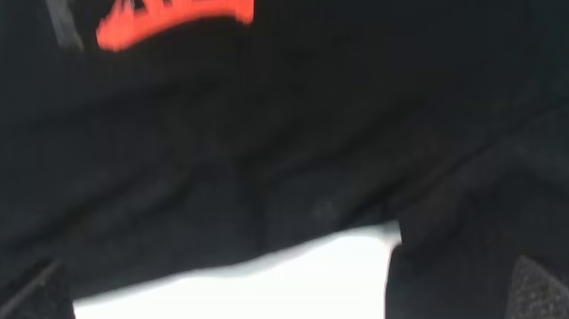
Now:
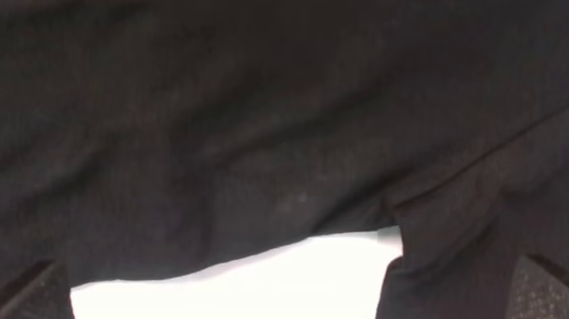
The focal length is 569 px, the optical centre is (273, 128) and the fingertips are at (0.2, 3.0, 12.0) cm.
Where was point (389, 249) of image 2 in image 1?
[392, 236]
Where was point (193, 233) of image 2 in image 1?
[252, 233]
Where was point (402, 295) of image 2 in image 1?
[403, 273]
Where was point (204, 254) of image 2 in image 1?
[260, 247]
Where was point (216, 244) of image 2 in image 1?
[267, 240]
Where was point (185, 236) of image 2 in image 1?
[246, 235]
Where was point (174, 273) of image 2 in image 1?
[238, 262]
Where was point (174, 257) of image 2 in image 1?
[238, 250]
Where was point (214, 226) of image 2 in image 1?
[265, 225]
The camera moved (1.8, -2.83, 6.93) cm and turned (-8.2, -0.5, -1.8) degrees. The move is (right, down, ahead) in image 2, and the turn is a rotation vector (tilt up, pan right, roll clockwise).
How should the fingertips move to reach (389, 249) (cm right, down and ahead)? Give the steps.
Match in image 1: (392, 236)
Lens distortion: small
Without the rotation = (392, 236) rotated by (8.2, 0.5, 1.8) degrees = (393, 157)
Parallax in y = 157 − 249 = -92 px
Pixels from centre = 157 − 128 = 29 px
Depth = (focal length × move down − pixels from centre × move ahead) ÷ parallax = (569 × (-2.83) − 29 × 6.93) ÷ (-92) = (-1610.27 − 200.97) ÷ (-92) = -1811.24 ÷ (-92) = 19.7 cm
Right of the camera = (x − centre x) × depth ÷ focal length = (389 − 273) × 19.7 ÷ 569 = 4.0 cm
Down from the camera = (y − centre y) × depth ÷ focal length = (249 − 128) × 19.7 ÷ 569 = 4.2 cm
From the fingertips = (right, down, depth) − fingertips = (4.0, 4.2, 19.7) − (0.2, 3.0, 12.0) = (3.8, 1.2, 7.7) cm
Would the fingertips close on that exact spot? no
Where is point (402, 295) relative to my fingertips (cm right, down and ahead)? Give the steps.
Match in image 1: (403, 273)
Lens distortion: small
Without the rotation = (403, 273) rotated by (8.2, 0.5, 1.8) degrees = (402, 193)
Parallax in y = 193 − 295 = -102 px
Pixels from centre = 193 − 128 = 65 px
Depth = (focal length × move down − pixels from centre × move ahead) ÷ parallax = (569 × (-2.83) − 65 × 6.93) ÷ (-102) = (-1610.27 − 450.45) ÷ (-102) = -2060.72 ÷ (-102) = 20.2 cm
Right of the camera = (x − centre x) × depth ÷ focal length = (402 − 273) × 20.2 ÷ 569 = 4.6 cm
Down from the camera = (y − centre y) × depth ÷ focal length = (295 − 128) × 20.2 ÷ 569 = 5.9 cm
From the fingertips = (right, down, depth) − fingertips = (4.6, 5.9, 20.2) − (0.2, 3.0, 12.0) = (4.4, 2.9, 8.2) cm
Would the fingertips close on that exact spot? no
